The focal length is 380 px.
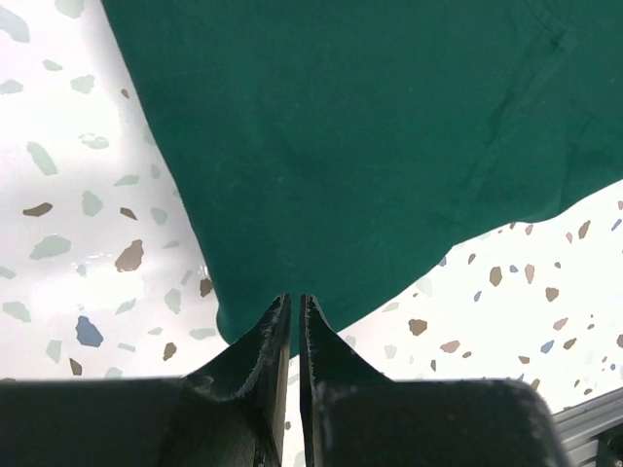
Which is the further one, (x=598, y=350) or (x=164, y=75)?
(x=598, y=350)

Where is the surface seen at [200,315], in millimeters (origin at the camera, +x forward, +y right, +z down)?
(249, -78, 52)

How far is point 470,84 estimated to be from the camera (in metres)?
0.238

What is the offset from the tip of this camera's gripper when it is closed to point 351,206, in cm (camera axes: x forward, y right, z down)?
(7.8, 2.8, -4.2)

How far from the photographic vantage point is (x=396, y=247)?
0.236 metres

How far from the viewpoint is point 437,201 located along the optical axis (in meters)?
0.247

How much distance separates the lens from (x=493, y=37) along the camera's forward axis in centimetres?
24.1

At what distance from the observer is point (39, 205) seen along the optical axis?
8.09 inches

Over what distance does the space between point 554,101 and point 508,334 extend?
0.675 ft

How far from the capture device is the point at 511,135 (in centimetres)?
26.4

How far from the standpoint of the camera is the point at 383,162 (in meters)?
0.231

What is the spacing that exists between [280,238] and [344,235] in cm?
3.9

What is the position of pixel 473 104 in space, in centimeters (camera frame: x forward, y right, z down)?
(24.1, 10.0, -8.5)

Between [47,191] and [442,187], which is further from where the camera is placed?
[442,187]

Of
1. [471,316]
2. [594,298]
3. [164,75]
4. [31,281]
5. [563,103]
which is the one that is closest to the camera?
[164,75]

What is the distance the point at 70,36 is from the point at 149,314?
0.527ft

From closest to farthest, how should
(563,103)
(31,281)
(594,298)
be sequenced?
(31,281)
(563,103)
(594,298)

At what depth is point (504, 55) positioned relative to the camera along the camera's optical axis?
24.8 centimetres

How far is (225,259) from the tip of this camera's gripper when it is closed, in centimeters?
6.8

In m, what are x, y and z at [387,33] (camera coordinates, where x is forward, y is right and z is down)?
(0.214, 0.040, -0.115)

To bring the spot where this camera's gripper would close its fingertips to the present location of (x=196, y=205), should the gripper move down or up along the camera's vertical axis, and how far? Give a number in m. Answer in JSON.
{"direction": "up", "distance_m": 0.040}

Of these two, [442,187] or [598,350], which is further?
[598,350]

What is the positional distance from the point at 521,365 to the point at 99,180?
39.2 cm

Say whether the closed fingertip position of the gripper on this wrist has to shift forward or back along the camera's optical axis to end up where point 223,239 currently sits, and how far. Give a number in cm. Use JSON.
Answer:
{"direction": "forward", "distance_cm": 5.2}

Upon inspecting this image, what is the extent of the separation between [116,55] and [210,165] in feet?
0.270

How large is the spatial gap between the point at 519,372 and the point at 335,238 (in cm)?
27.4

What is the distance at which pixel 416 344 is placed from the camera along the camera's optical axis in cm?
31.7
